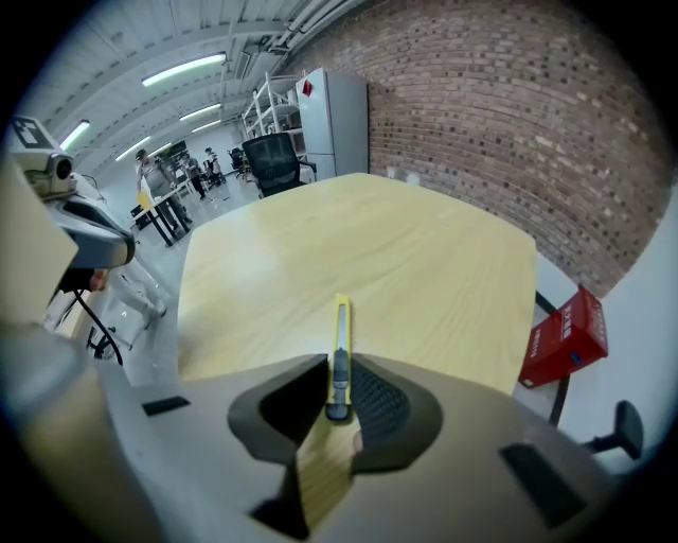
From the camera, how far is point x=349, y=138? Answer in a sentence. The distance from the camera to point x=349, y=138 comes out to 130.8 cm.
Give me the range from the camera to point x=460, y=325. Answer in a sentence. Point x=460, y=325 lies at roughly 12.9 cm from the camera.
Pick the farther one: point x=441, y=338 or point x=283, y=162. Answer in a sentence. Of point x=441, y=338 and point x=283, y=162, the one farther from the camera is point x=283, y=162.
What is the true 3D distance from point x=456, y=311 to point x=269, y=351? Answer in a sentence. The straight-line distance between point x=456, y=311 and point x=269, y=351 is 18.1 cm.
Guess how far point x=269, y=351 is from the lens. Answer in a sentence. In camera coordinates, point x=269, y=351 has a depth of 12.6 cm.
